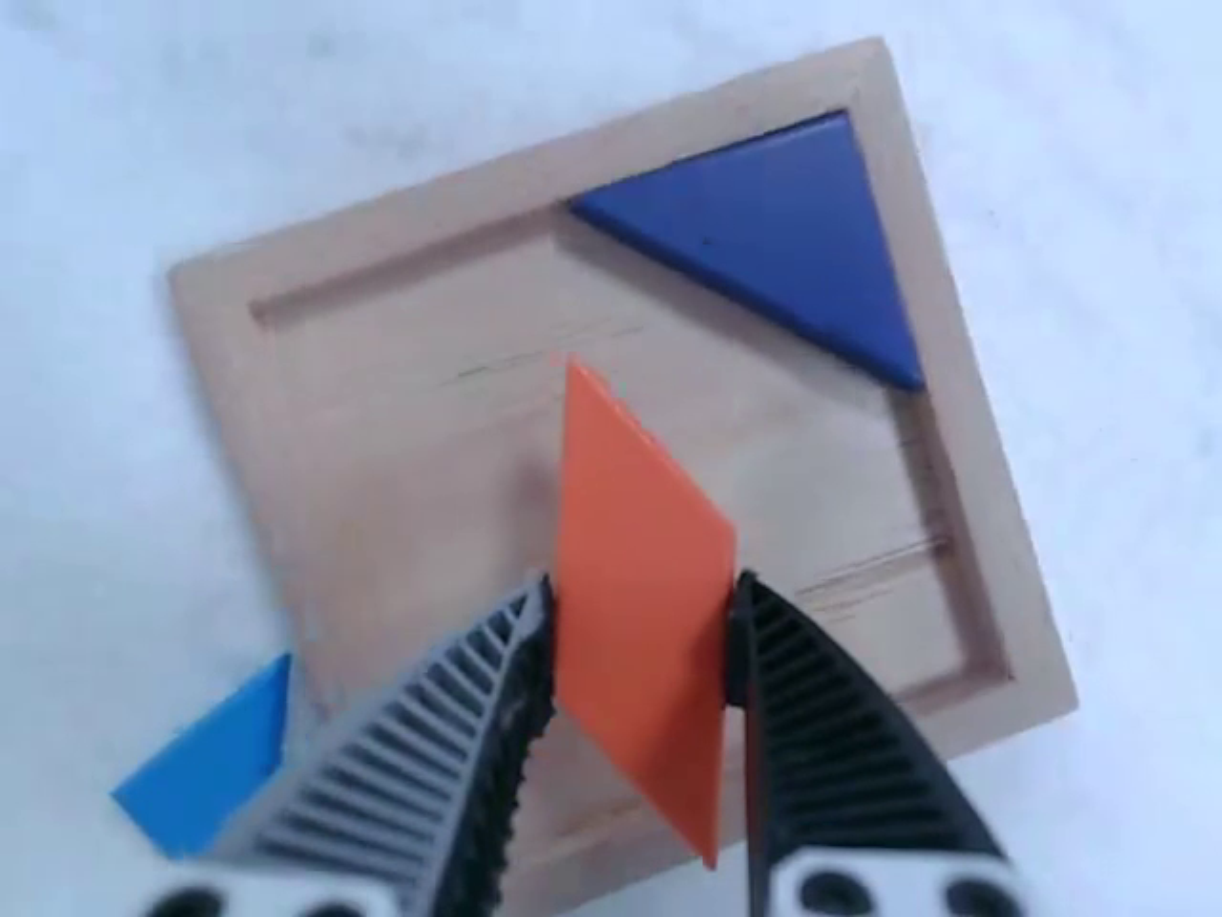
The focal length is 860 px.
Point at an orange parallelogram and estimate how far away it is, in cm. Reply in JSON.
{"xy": [640, 612], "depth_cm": 11.6}
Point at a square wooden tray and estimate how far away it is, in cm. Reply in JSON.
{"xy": [537, 170], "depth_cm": 13.8}
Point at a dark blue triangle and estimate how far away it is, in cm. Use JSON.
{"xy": [783, 230], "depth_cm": 14.0}
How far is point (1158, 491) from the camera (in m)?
0.155
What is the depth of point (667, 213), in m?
0.139
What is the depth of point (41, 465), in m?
0.141
